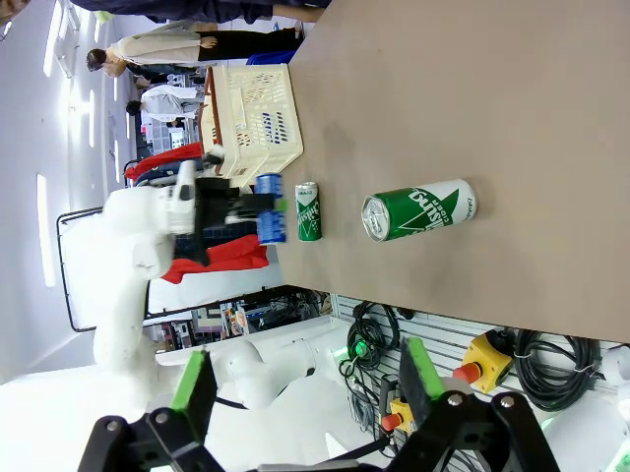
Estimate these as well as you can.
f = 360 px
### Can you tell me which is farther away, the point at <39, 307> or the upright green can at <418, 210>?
The point at <39, 307>

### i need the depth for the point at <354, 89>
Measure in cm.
58.6 cm

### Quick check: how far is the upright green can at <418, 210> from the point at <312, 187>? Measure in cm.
45.9 cm

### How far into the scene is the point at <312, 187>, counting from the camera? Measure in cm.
79.1 cm

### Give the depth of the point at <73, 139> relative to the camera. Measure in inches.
153.3 in

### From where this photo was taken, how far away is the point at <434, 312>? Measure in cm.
50.5 cm

